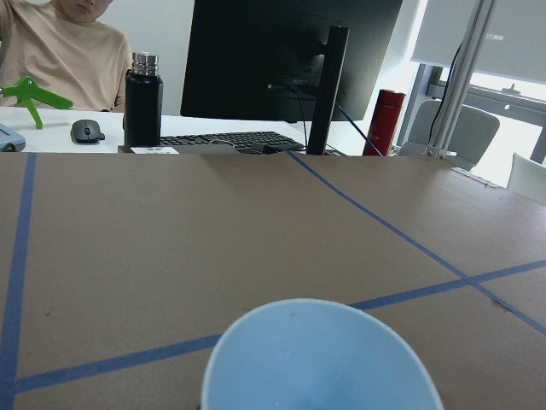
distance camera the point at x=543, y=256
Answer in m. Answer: ~0.502m
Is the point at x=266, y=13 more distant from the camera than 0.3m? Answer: yep
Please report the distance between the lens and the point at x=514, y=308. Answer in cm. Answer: ~37.6cm
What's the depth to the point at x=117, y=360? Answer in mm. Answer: ~243mm
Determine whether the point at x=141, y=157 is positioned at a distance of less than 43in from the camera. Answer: yep
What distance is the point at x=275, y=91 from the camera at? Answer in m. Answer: ~0.806m
